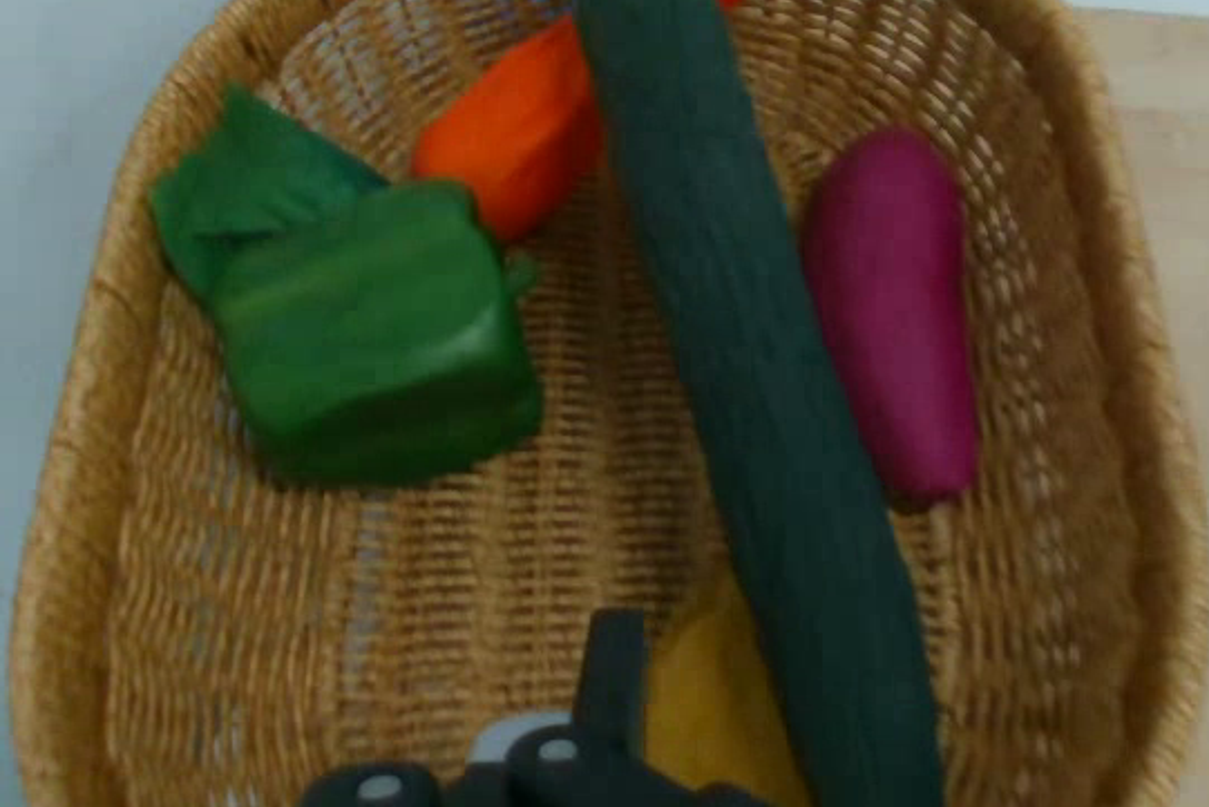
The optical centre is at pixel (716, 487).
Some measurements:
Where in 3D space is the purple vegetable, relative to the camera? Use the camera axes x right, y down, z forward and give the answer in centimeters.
(4.7, -7.7, 37.5)

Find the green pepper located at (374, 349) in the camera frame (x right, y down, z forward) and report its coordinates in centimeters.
(-8.9, -3.6, 35.2)

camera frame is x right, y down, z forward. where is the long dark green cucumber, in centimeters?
(2.1, 1.6, 27.0)

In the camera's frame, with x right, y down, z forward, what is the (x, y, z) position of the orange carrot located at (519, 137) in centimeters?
(-5.8, -10.4, 40.2)

